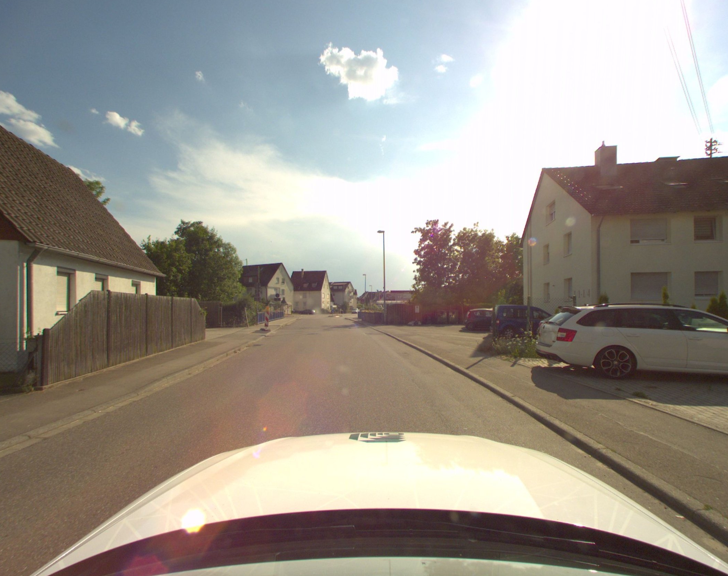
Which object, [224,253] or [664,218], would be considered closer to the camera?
[664,218]

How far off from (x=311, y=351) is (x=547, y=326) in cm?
821

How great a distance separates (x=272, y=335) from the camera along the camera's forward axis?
20.7m

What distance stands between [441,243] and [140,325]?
3571 centimetres

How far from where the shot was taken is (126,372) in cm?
850

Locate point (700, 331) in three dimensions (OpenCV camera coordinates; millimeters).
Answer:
(6195, 797, 5953)

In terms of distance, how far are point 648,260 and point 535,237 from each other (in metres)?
10.0

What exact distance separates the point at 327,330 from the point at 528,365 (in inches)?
674

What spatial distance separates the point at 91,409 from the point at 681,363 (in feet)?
34.5

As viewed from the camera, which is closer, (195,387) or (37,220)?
(195,387)

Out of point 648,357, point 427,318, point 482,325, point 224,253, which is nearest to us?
point 648,357

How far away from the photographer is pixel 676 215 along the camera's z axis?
16.2 m

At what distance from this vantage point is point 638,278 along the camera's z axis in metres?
16.6

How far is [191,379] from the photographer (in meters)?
8.23

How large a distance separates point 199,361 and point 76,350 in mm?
3582

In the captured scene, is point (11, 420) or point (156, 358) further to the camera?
point (156, 358)

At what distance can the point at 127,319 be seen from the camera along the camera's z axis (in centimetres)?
893

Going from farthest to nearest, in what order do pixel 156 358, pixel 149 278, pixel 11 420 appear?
1. pixel 149 278
2. pixel 156 358
3. pixel 11 420

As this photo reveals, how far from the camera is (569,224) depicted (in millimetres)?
19737

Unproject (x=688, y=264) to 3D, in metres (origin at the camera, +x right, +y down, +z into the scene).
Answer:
(15.85, -1.13, 15.97)

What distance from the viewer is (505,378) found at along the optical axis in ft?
22.5

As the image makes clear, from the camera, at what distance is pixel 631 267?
1644 cm

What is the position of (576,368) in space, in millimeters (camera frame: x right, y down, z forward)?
(4205, 1570, 6418)
